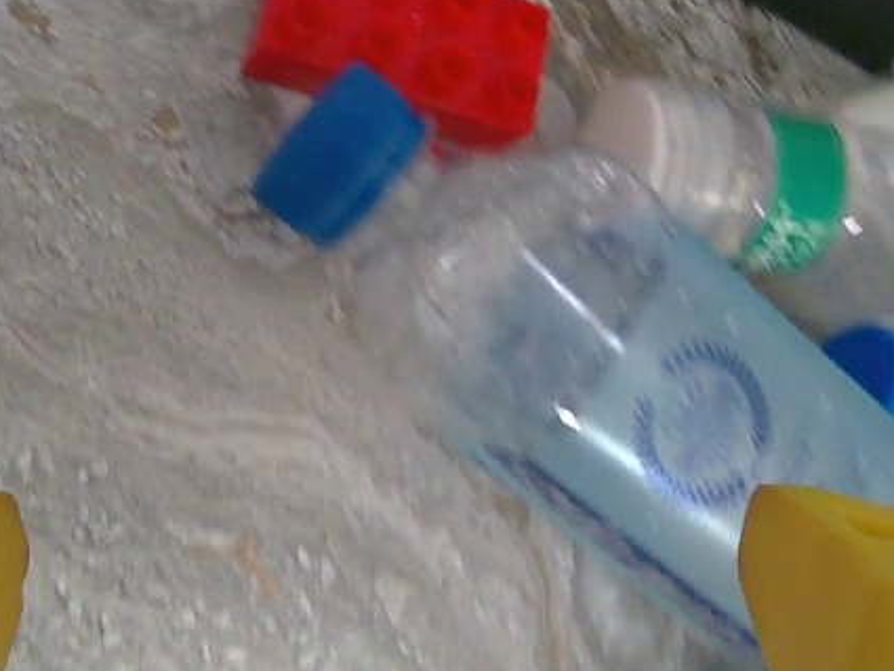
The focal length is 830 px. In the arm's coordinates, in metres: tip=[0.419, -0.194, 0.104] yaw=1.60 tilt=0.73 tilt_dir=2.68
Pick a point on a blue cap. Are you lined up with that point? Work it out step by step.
Blue cap: pixel (360, 135)
Spot straight below the gripper: (222, 468)
Gap right in the picture ≈ 0.012 m
Gap up in the picture ≈ 0.059 m
Picture right, in the arm's axes = (cos(yaw), sin(yaw)) = (cos(1.60), sin(1.60)) = (-0.029, 1.000)
Picture up, in the arm's axes = (-sin(yaw), cos(yaw)) = (-1.000, -0.029)
Move = gap right × picture right + gap up × picture up = 0.012 × (-0.029, 1.000) + 0.059 × (-1.000, -0.029) = (-0.059, 0.010) m
Goal = tip + move = (0.419, -0.194) + (-0.059, 0.010) = (0.360, -0.184) m
Distance to move = √((-0.059)² + 0.010²) = 0.060 m
Lined up (within 0.02 m)? 0.060 ≥ 0.02, so no
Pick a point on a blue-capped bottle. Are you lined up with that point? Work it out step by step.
Blue-capped bottle: pixel (571, 335)
Spot straight below the gripper: (222, 468)
Gap right in the picture ≈ 0.046 m
Gap up in the picture ≈ 0.026 m
Picture right, in the arm's axes = (cos(yaw), sin(yaw)) = (cos(1.60), sin(1.60)) = (-0.029, 1.000)
Picture up, in the arm's axes = (-sin(yaw), cos(yaw)) = (-1.000, -0.029)
Move = gap right × picture right + gap up × picture up = 0.046 × (-0.029, 1.000) + 0.026 × (-1.000, -0.029) = (-0.027, 0.045) m
Goal = tip + move = (0.419, -0.194) + (-0.027, 0.045) = (0.392, -0.149) m
Distance to move = √((-0.027)² + 0.045²) = 0.052 m
Lined up (within 0.02 m)? 0.052 ≥ 0.02, so no
